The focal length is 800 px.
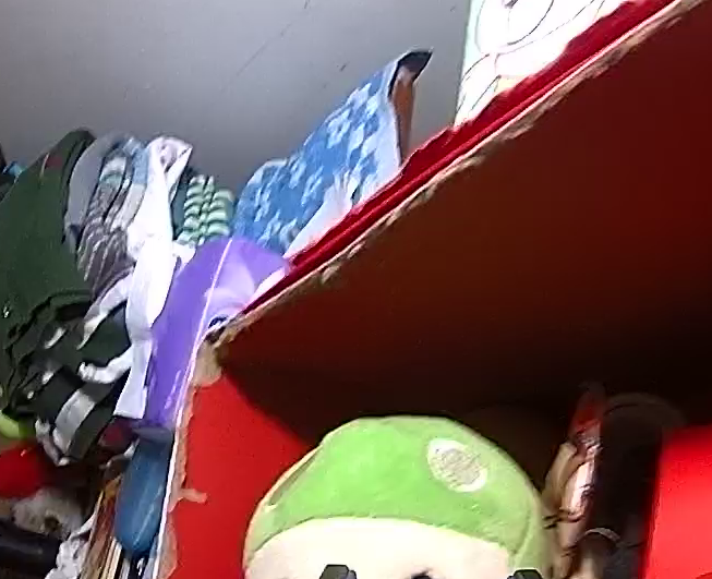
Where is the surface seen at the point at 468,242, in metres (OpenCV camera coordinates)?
(0.025, -0.011, 0.179)

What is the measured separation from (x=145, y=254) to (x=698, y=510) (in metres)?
0.54

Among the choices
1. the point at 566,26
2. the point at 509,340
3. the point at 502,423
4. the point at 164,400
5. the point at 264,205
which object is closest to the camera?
the point at 509,340

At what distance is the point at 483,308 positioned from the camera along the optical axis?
197 millimetres

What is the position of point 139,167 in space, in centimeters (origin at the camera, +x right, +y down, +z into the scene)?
(-20.0, -11.4, 72.7)

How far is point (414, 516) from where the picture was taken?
0.550ft

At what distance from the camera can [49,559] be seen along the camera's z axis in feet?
2.87

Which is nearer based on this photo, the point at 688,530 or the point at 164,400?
the point at 688,530

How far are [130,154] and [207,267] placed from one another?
20.2cm

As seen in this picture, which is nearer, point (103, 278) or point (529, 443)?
point (529, 443)

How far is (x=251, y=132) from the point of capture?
835 millimetres

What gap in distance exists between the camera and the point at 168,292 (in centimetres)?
61.5

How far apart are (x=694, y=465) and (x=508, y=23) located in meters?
0.34

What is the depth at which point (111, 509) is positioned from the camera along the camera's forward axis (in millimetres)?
751

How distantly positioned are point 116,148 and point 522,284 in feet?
2.04

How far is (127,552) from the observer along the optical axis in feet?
2.13

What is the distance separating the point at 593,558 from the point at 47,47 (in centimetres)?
74.8

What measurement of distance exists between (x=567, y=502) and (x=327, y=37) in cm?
59.8

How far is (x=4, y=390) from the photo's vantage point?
0.73 meters

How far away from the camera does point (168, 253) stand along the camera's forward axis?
63.0cm

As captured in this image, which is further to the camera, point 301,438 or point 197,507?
point 301,438

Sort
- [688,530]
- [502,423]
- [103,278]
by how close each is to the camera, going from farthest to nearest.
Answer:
[103,278] → [502,423] → [688,530]

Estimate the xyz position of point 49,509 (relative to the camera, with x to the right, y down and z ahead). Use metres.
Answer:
(-0.385, 0.262, 0.934)
